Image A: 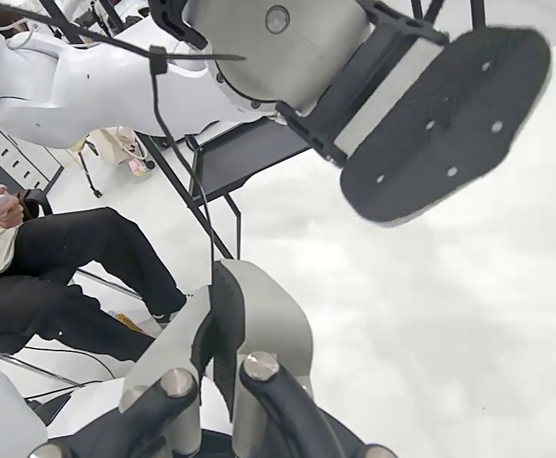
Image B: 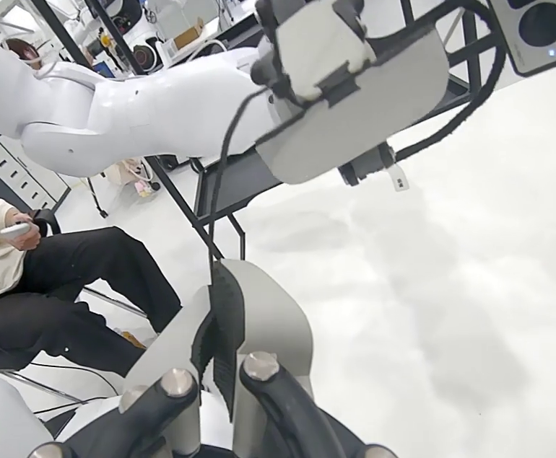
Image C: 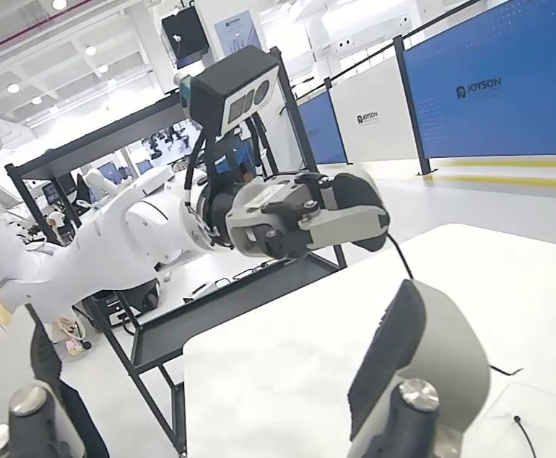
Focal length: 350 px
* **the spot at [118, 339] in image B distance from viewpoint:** 28.4 inches
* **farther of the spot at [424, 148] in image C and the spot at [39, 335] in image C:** the spot at [424, 148] in image C
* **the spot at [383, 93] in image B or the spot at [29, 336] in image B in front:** the spot at [383, 93] in image B
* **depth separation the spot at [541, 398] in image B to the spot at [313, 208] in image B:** 9.0 inches
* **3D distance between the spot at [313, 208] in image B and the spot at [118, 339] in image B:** 21.5 inches
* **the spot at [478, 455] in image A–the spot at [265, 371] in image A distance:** 8.1 inches
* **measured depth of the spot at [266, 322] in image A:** 3.3 inches
